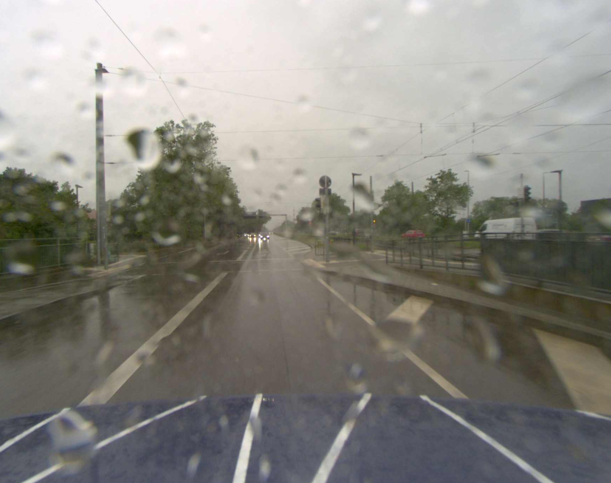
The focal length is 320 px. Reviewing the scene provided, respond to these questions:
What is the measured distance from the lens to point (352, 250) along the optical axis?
21642 mm

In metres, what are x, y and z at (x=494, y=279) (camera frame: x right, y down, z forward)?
(3.86, 0.77, 7.39)

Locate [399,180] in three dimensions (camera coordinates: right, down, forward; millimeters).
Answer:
(21484, -14420, 79629)

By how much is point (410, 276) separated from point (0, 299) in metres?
11.7

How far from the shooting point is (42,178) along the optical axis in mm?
39508

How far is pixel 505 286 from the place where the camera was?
23.7 ft

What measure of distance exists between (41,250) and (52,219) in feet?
4.76

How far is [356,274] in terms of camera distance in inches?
454

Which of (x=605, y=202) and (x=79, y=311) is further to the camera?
(x=605, y=202)

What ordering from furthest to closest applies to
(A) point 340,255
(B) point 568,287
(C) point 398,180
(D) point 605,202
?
(C) point 398,180
(D) point 605,202
(A) point 340,255
(B) point 568,287

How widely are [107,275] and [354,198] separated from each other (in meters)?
13.3

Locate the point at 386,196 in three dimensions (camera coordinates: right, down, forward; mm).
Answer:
(18288, -10692, 78475)

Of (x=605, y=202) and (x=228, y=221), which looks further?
(x=228, y=221)

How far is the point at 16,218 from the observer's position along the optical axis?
1250cm

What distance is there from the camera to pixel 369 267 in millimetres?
13547

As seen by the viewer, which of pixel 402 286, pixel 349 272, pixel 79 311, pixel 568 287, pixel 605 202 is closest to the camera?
pixel 568 287

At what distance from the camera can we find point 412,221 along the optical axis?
6995 centimetres

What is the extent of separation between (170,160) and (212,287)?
24.5 m

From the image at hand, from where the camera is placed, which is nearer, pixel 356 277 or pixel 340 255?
pixel 356 277

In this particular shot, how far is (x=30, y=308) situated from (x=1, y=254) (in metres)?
7.05

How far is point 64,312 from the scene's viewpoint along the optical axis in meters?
6.71

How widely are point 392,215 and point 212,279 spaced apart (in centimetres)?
7176

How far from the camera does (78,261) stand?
46.2ft
